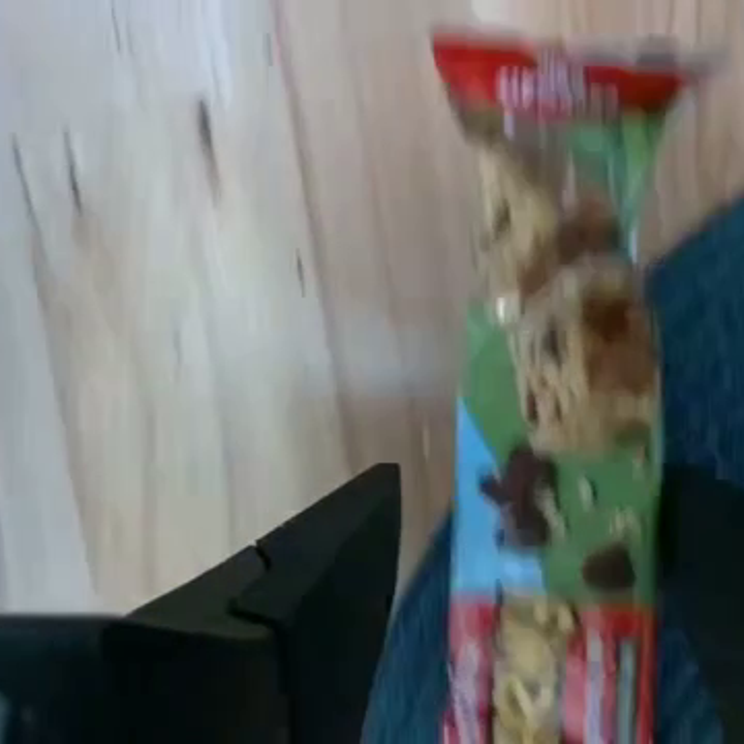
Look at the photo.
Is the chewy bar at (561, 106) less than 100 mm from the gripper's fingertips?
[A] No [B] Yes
[B] Yes
